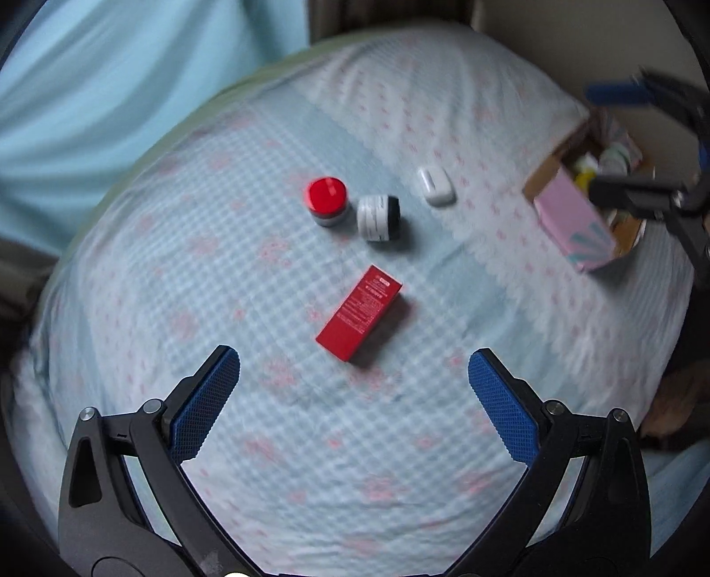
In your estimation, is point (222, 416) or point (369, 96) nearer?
point (222, 416)

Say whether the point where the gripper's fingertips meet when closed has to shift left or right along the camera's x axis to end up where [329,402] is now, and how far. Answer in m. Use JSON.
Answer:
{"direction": "left", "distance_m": 0.031}

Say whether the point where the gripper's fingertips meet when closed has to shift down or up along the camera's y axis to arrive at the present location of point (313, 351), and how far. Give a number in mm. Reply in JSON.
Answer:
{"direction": "down", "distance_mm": 59}

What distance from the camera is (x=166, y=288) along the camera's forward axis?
0.336m

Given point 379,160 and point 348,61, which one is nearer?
point 379,160

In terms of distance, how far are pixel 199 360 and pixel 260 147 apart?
337mm

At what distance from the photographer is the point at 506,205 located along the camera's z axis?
349 mm

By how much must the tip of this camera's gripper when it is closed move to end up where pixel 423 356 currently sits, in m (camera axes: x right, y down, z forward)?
(0.078, 0.064, 0.171)

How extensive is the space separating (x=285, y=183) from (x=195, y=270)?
0.595 ft

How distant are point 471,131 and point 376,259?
0.280 m

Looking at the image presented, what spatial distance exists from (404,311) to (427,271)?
0.057 m

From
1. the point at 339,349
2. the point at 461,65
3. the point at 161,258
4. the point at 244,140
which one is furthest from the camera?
the point at 461,65

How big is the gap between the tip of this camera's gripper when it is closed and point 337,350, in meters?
0.150

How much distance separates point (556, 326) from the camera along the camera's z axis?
29.6 cm

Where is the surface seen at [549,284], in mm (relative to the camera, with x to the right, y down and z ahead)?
(271, 19, 314)

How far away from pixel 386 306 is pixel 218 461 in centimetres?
30.8

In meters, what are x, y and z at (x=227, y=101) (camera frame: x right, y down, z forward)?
(-0.259, -0.343, 0.431)

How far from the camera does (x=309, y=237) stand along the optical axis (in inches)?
13.74

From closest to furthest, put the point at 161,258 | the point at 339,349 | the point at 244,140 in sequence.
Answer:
the point at 339,349 → the point at 161,258 → the point at 244,140

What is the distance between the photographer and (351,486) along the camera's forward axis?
25.5 cm

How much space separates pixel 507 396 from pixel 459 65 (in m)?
0.641

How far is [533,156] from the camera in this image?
369 millimetres

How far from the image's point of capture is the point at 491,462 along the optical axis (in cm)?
24.9

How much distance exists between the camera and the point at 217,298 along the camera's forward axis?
12.98 inches

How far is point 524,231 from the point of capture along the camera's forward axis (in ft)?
1.107

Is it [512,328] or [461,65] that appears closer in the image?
[512,328]

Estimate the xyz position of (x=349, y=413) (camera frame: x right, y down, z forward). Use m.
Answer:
(-0.007, 0.166, 0.287)
